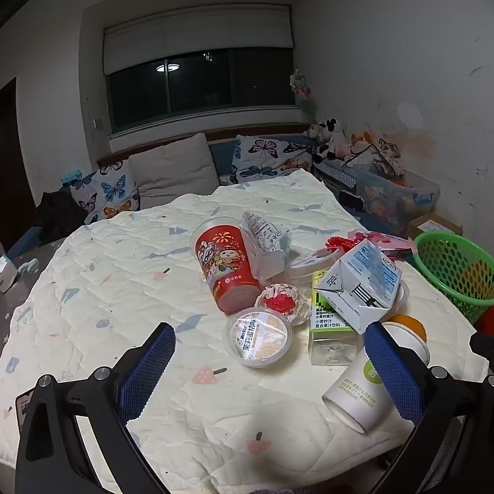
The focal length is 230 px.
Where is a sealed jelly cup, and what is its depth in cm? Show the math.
Position in the image: (258, 336)
Opposite edges: (225, 337), (292, 337)
Span in pixels = 292 - 225 = 67 px
Real span: about 6.7 cm
Distance = focal length * real span / span in pixels = 230 * 6.7 / 67 = 23.0 cm
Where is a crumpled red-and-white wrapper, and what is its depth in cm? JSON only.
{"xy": [283, 302], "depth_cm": 24.9}
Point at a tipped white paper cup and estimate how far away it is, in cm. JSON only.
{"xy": [359, 391], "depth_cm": 14.5}
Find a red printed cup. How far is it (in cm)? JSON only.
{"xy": [224, 266], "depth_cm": 27.7}
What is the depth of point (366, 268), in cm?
20.4
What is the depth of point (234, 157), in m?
1.582
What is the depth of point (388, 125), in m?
1.128
